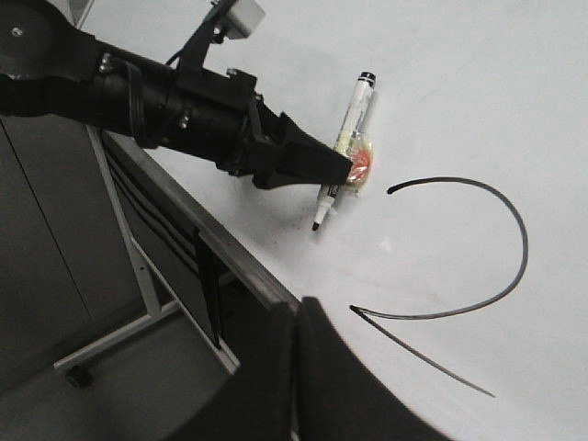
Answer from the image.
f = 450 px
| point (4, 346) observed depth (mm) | 1093 |
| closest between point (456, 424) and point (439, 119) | point (456, 424) |
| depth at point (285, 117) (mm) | 298 |
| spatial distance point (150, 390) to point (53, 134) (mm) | 719 |
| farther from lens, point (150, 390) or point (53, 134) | point (150, 390) |
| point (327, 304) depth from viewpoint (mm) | 370 |
